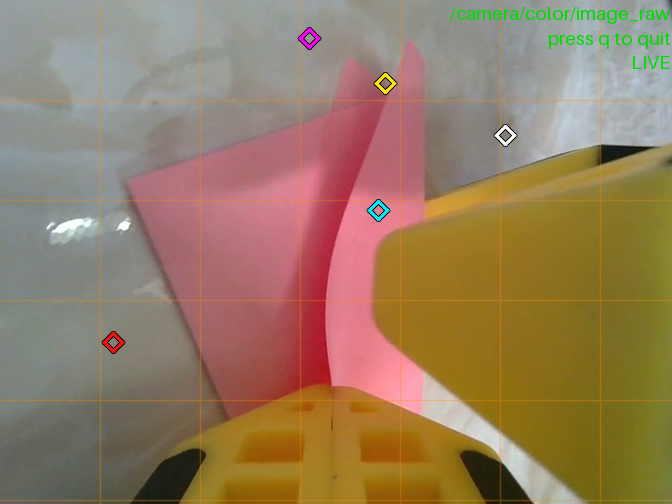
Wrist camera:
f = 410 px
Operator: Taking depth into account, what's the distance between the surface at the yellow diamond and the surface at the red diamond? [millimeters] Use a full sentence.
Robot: In the real scene, the surface at the yellow diamond and the surface at the red diamond are separated by 90 mm, point to point.
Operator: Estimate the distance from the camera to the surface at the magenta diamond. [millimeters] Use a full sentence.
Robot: From the look of it, the surface at the magenta diamond is 93 mm from the camera.
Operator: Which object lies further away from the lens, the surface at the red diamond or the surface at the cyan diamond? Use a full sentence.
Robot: In this photo, of the surface at the red diamond and the surface at the cyan diamond, the more distant one is the surface at the cyan diamond.
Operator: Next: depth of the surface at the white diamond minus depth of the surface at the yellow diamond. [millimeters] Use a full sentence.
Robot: How much farther the surface at the white diamond is than the surface at the yellow diamond from the camera: 49 mm.
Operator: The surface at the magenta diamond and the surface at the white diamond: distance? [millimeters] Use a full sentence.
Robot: distance from the surface at the magenta diamond to the surface at the white diamond is roughly 100 mm
